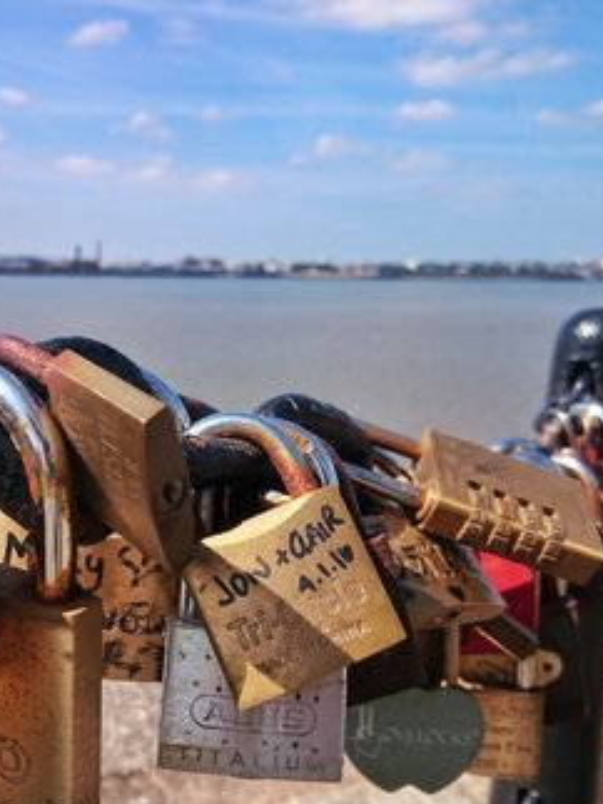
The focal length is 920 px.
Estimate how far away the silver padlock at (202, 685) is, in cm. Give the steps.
Edges: (184, 582), (184, 771)
Physical span ≈ 4.2 cm
Apparent span = 771 - 582 = 189 px
Distance from the camera = focal length × physical span / apparent span = 920 × 4.2 / 189 = 20.4 cm
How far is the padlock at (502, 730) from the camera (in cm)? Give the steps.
Edges: (507, 689), (507, 780)
Physical span ≈ 2.5 cm
Apparent span = 780 - 689 = 91 px
Distance from the camera = focal length × physical span / apparent span = 920 × 2.5 / 91 = 25.3 cm
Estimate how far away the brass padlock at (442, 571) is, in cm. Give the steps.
Edges: (389, 512), (446, 628)
Physical span ≈ 3.0 cm
Apparent span = √((446 - 389)² + (628 - 512)²) = 129 px
Distance from the camera = focal length × physical span / apparent span = 920 × 3.0 / 129 = 21.4 cm
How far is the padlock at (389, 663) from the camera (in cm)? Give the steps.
Edges: (304, 427), (382, 698)
Physical span ≈ 6.4 cm
Apparent span = √((382 - 304)² + (698 - 427)²) = 282 px
Distance from the camera = focal length × physical span / apparent span = 920 × 6.4 / 282 = 20.9 cm
